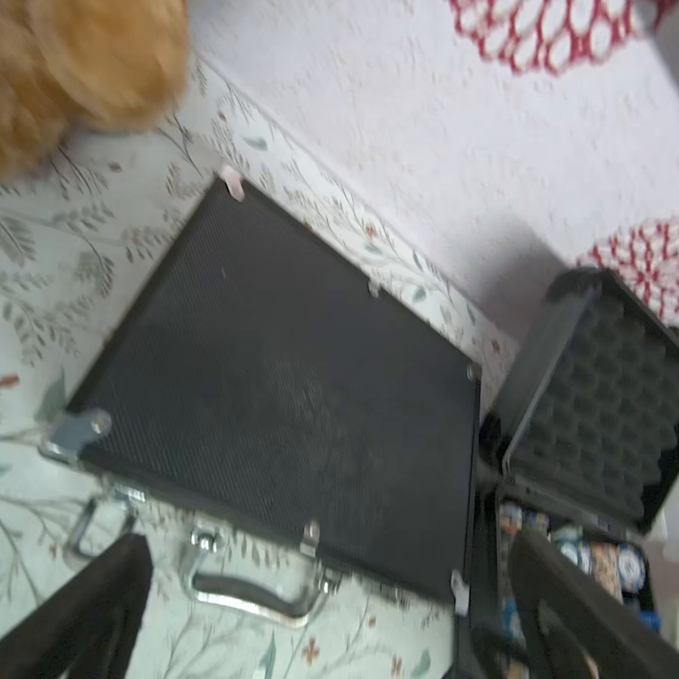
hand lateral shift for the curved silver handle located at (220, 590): left: 0.07m
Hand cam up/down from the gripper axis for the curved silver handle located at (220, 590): down
